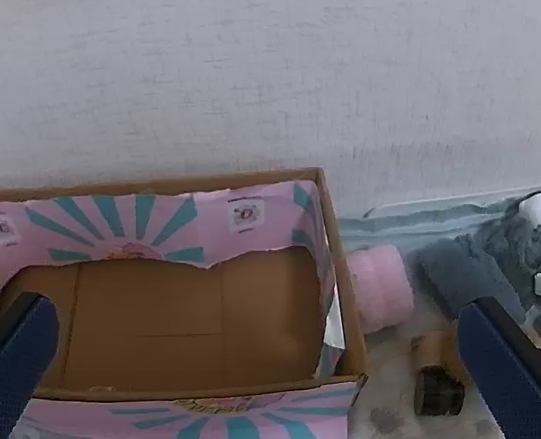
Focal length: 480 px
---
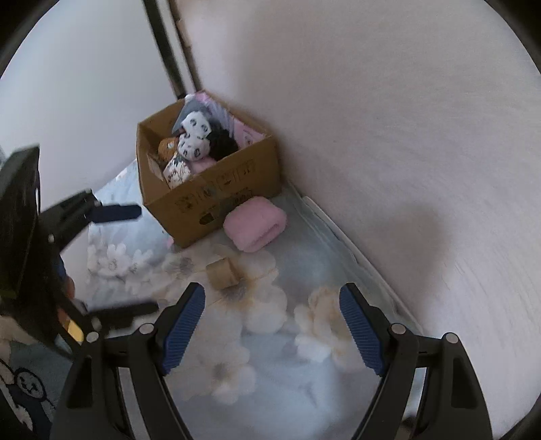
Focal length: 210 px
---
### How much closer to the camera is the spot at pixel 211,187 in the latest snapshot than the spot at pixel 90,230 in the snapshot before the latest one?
13.6cm

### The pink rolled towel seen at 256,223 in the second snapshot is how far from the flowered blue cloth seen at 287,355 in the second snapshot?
15.8cm

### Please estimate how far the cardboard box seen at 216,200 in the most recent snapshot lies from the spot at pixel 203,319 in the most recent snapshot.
15.0cm

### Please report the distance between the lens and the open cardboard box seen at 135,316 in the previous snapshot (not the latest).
40.7cm

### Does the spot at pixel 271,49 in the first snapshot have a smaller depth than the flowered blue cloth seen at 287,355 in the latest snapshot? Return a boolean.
false

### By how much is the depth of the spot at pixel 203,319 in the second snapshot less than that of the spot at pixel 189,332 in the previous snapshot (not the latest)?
16.7cm

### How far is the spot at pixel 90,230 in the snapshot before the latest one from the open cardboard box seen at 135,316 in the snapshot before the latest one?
8.9cm

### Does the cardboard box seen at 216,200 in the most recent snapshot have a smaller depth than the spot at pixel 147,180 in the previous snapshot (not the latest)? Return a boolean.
true

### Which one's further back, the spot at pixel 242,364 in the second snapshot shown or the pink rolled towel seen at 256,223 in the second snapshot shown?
the pink rolled towel seen at 256,223 in the second snapshot shown

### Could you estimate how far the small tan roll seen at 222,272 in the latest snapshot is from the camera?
23.5cm

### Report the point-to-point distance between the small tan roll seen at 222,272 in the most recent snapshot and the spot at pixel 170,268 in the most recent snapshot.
10.1cm

